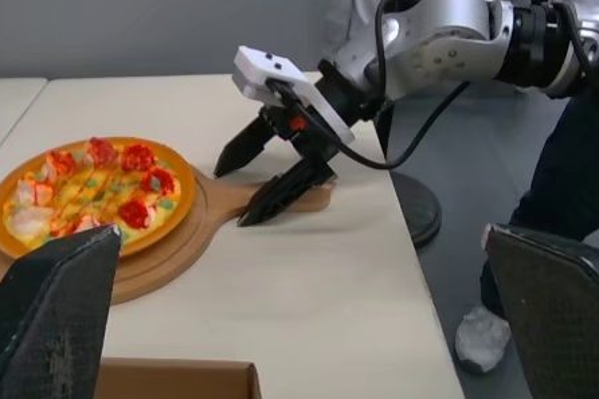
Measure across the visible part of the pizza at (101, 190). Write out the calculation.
Actual span ≈ 14.6 cm
Edge pixels: (8, 196), (180, 186)
Span in pixels = √((180 − 8)² + (196 − 186)²) = 172 px
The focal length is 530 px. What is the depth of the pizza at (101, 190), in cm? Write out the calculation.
Depth = focal length × actual span ÷ span in pixels = 530 × 14.6 ÷ 172 = 45.0 cm
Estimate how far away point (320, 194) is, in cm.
46.9
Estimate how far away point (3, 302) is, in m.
0.068
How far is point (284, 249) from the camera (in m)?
0.421
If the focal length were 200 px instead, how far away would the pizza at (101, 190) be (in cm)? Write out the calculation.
Depth = focal length × actual span ÷ span in pixels = 200 × 14.6 ÷ 172 = 17.0 cm
